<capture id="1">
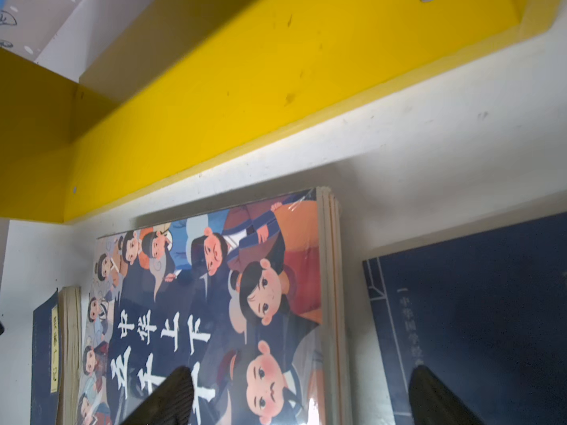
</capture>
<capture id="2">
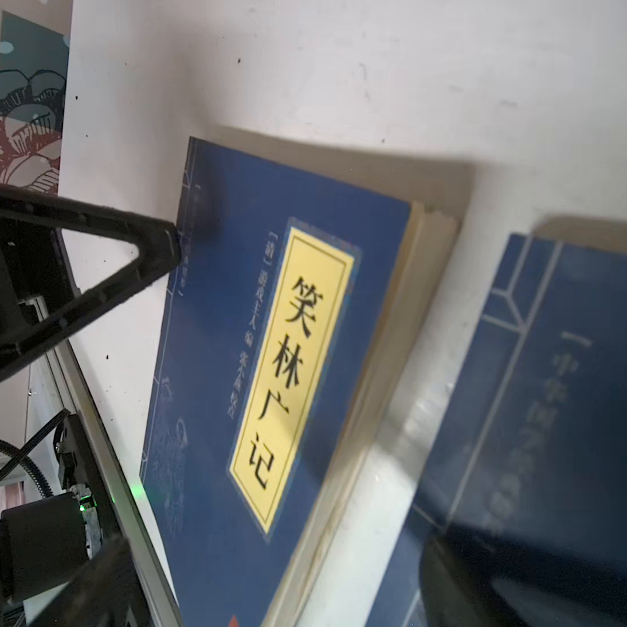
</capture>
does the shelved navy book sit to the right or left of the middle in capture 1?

right

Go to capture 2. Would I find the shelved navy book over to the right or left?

right

